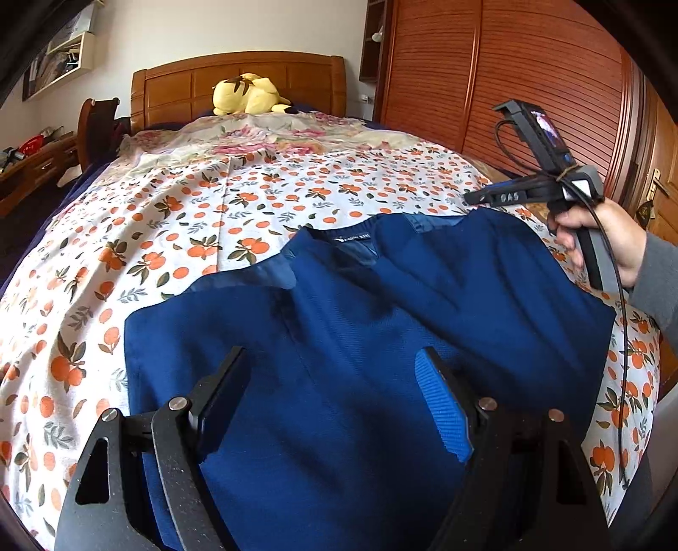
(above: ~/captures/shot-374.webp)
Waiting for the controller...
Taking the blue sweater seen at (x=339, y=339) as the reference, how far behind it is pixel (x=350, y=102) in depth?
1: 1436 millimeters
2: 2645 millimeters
1
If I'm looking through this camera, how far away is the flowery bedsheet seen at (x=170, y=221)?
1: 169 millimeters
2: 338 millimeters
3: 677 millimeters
2
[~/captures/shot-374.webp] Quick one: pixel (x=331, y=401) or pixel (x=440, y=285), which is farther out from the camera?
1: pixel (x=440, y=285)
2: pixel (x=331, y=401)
1
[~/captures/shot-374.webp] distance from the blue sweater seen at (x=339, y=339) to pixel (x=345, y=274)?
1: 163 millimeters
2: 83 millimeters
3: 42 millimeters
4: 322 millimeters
2
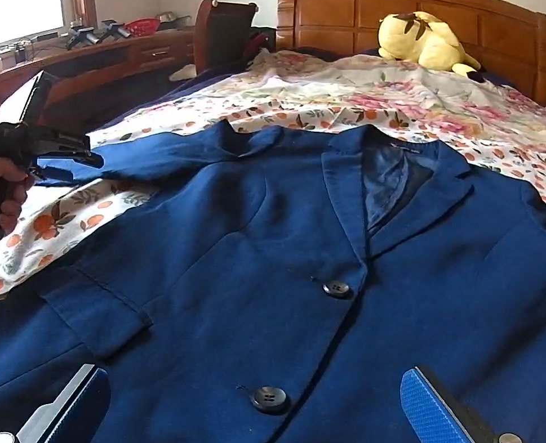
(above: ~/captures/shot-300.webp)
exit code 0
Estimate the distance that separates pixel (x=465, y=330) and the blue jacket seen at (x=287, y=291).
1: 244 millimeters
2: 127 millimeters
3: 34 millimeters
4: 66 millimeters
2
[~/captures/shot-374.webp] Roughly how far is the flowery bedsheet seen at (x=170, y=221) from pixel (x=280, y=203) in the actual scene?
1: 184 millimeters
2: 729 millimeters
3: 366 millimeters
1
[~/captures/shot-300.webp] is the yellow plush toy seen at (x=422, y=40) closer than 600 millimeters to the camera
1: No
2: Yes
1
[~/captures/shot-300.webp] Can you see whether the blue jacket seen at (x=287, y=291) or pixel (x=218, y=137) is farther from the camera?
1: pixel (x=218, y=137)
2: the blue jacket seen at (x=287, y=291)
1
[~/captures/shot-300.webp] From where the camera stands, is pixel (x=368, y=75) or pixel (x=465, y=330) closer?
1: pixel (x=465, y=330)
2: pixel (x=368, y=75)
1
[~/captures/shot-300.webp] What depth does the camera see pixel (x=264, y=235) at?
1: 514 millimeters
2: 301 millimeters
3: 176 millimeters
2
